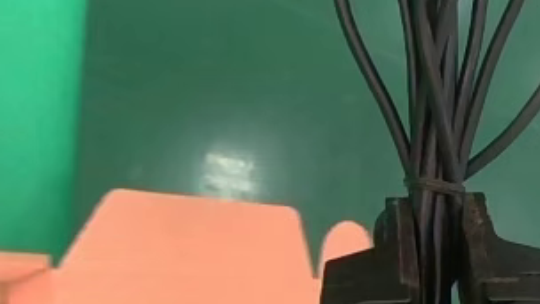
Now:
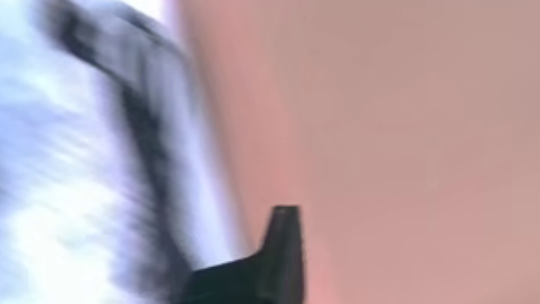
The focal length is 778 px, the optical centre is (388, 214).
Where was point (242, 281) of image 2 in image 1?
on the gripper
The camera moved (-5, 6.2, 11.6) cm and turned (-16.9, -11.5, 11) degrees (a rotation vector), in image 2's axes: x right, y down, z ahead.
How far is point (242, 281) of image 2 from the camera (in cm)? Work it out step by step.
Match in image 1: it moves with the camera, so can't triangulate
Depth ≈ 12.9 cm
